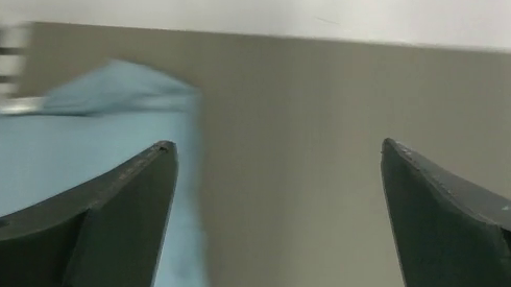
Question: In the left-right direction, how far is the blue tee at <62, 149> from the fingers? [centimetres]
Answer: It's 18.3 cm to the left.

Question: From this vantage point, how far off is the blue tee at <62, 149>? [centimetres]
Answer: The blue tee at <62, 149> sits about 34.5 cm away.

